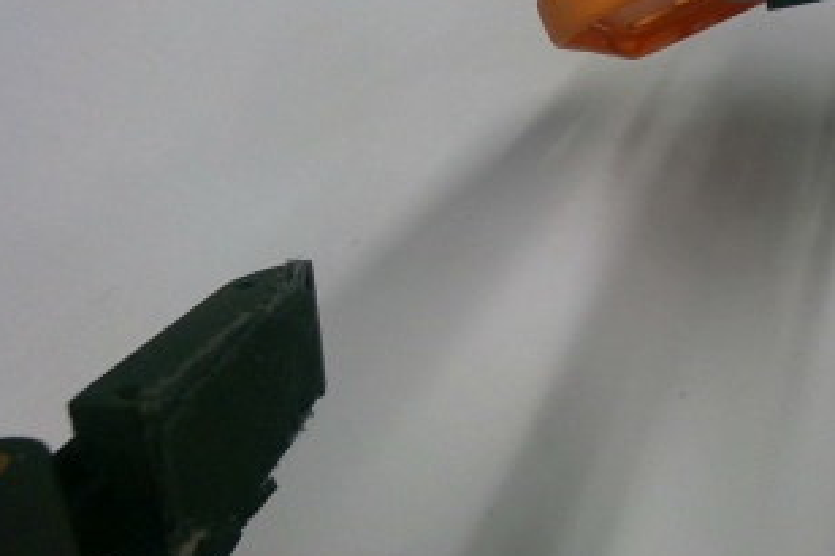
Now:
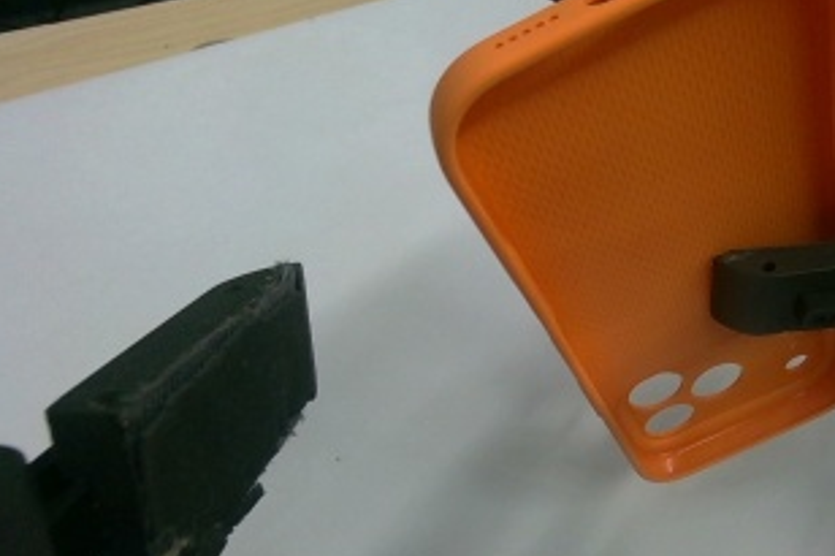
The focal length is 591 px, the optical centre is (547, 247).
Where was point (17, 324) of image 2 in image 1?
[11, 185]
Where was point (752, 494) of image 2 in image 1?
[739, 216]
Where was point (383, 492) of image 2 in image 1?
[406, 262]
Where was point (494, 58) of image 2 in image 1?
moved
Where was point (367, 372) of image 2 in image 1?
[364, 174]
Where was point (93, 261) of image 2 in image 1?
[64, 123]
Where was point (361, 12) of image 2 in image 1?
out of view
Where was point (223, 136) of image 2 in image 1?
out of view
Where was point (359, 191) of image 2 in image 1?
[309, 25]
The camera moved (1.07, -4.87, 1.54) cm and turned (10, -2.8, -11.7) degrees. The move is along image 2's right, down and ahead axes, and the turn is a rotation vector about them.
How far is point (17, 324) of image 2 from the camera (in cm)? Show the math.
Same point in image 1: (11, 185)
Lens distortion: small
With the camera's turn undone = (11, 185) rotated by (-10, 2.8, 11.7) degrees = (82, 190)
Parallax in y = 190 - 324 = -134 px
Pixels from centre = 190 - 247 = -57 px
Depth = (focal length × move down - pixels from centre × move ahead) / parallax = (591 × (-4.87) - (-57) × 1.54) / (-134) = (-2878.17 - (-87.78)) / (-134) = -2790.39 / (-134) = 20.8 cm
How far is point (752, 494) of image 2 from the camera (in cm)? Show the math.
Same point in image 1: (739, 216)
Lens distortion: small
With the camera's turn undone = (739, 216) rotated by (-10, 2.8, 11.7) degrees = (766, 363)
Parallax in y = 363 - 494 = -131 px
Pixels from centre = 363 - 247 = 116 px
Depth = (focal length × move down - pixels from centre × move ahead) / parallax = (591 × (-4.87) - 116 × 1.54) / (-131) = (-2878.17 - 178.64) / (-131) = -3056.81 / (-131) = 23.3 cm
